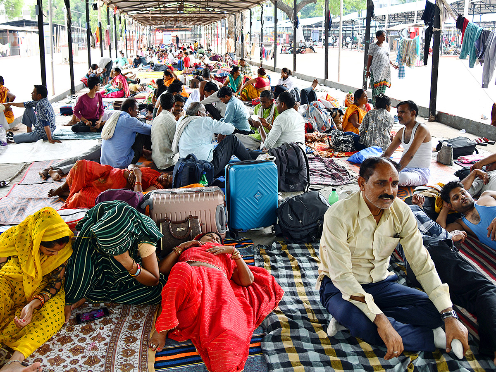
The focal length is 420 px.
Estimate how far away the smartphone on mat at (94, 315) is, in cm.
263.9
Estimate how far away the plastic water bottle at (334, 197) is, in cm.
427.3
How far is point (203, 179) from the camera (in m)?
4.328
